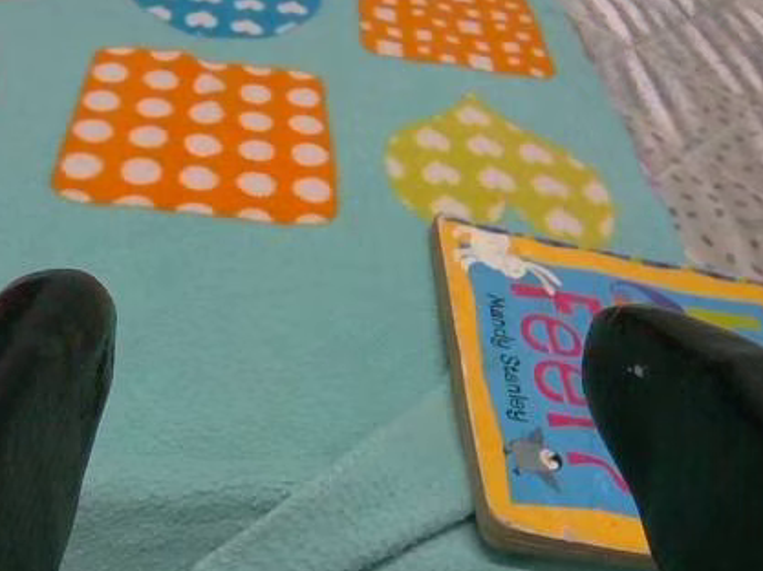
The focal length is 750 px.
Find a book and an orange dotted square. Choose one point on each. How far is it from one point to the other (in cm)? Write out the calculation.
Book: pixel (522, 295), depth ≈ 33.4 cm
Orange dotted square: pixel (176, 130), depth ≈ 39.3 cm
Offset across the image ≈ 18.6 cm
Depth offset = 39.3 - 33.4 = 5.9 cm
Straight-line distance = sqrt(offset across the image^2 + depth offset^2) = sqrt(18.6^2 + 5.9^2) = 19.5 cm
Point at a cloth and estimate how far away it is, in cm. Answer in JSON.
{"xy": [10, 107], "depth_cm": 38.2}
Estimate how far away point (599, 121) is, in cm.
47.5
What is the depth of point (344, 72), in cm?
46.2
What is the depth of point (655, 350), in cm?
8.6
